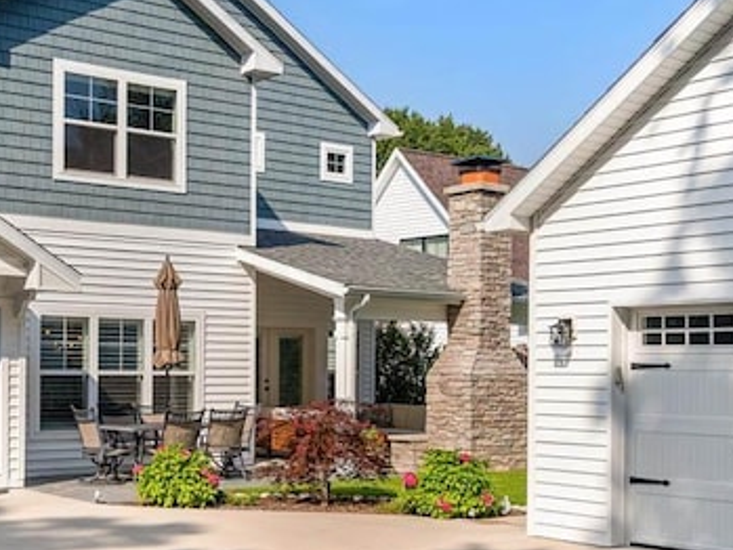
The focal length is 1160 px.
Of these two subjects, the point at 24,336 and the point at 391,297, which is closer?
the point at 24,336

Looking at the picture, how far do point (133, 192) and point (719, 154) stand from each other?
898 centimetres

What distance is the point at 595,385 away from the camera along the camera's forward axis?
10837 millimetres

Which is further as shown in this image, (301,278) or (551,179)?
(301,278)

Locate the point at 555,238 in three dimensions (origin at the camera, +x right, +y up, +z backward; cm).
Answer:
(180, 35, -1123)

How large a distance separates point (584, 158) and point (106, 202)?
25.4 feet

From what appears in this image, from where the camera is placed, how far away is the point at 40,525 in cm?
1132

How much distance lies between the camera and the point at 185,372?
16858 mm

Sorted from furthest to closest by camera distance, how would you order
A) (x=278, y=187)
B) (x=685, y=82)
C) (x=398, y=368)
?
(x=398, y=368), (x=278, y=187), (x=685, y=82)

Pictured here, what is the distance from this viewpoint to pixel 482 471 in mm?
12831

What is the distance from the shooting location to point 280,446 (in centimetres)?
1710

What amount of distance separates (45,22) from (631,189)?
28.9 feet

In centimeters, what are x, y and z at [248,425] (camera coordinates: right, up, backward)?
(-176, -224, -1726)

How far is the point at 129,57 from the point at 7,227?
4.06m

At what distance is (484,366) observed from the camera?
18.3 meters

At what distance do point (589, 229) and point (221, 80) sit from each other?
26.6 ft

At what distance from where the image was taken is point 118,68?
53.8 feet

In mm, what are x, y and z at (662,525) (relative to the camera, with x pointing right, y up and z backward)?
(2630, -2235, -10448)

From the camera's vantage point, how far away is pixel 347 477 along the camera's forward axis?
1412 centimetres

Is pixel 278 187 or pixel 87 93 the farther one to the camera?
pixel 278 187

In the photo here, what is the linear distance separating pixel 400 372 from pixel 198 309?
30.5 feet

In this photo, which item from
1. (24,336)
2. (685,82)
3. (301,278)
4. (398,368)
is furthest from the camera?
(398,368)

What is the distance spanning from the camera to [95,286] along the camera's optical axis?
52.4ft
